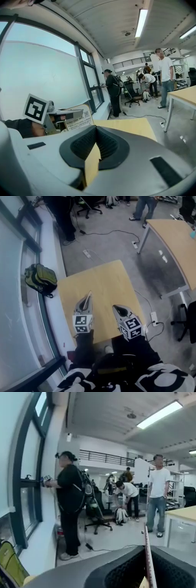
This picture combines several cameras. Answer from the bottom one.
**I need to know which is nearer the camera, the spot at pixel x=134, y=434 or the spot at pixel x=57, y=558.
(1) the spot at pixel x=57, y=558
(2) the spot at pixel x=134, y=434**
(1)

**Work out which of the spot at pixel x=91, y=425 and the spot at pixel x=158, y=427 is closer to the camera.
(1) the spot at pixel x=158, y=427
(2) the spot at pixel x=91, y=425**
(1)

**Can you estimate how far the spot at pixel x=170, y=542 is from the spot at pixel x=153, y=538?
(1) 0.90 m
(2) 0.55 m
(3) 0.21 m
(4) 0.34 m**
(4)

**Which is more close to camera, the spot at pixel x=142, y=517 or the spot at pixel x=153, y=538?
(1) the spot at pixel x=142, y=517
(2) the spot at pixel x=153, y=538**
(2)

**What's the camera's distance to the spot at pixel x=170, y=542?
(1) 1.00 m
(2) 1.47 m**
(2)

